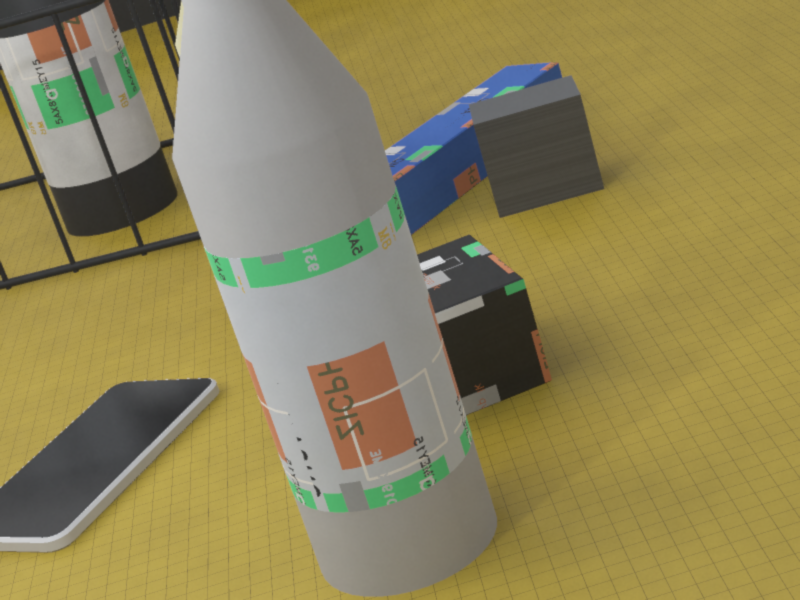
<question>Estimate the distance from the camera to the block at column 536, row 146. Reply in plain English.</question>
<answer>From where the picture was taken, the block at column 536, row 146 is about 37.6 inches away.</answer>
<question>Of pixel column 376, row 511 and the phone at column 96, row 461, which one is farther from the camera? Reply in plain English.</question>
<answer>Depth comparison of the phone at column 96, row 461 and pixel column 376, row 511: the farther is the phone at column 96, row 461.</answer>
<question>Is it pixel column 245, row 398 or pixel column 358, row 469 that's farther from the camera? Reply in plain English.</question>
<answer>In terms of distance to the camera, between pixel column 245, row 398 and pixel column 358, row 469 the larger belongs to pixel column 245, row 398.</answer>
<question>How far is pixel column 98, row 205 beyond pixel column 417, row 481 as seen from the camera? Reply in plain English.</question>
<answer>The additional distance from the camera to pixel column 98, row 205, beyond pixel column 417, row 481, is 21.8 inches.</answer>
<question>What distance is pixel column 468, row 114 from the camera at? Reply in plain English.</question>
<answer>Pixel column 468, row 114 sits 41.5 inches from the camera.</answer>
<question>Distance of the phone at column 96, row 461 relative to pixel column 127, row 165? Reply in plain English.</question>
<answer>Straight-line distance, pixel column 127, row 165 to the phone at column 96, row 461: 16.0 inches.</answer>
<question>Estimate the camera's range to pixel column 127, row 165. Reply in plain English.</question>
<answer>In this image, the depth of pixel column 127, row 165 is roughly 45.8 inches.</answer>
